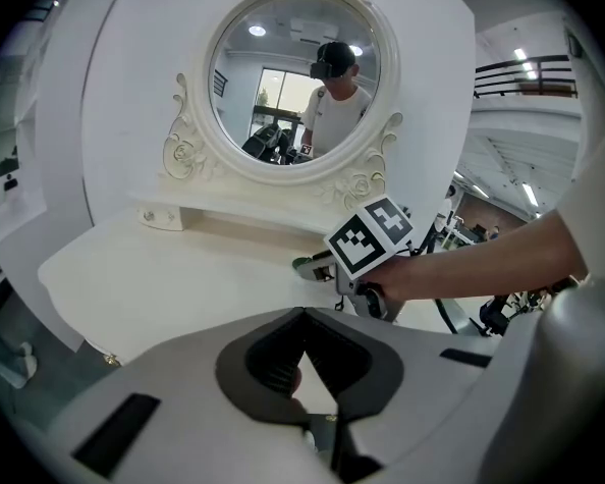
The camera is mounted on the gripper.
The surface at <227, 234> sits 38 centimeters from the camera.
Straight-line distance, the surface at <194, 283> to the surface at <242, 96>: 341 centimeters.
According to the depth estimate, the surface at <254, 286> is 27 centimeters from the camera.
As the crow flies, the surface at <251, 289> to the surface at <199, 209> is 31 centimeters.
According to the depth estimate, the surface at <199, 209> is 39 centimeters from the camera.
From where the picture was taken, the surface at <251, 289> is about 26 centimeters away.
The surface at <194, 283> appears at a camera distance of 23 centimeters.
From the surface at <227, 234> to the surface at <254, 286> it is 19 centimeters.
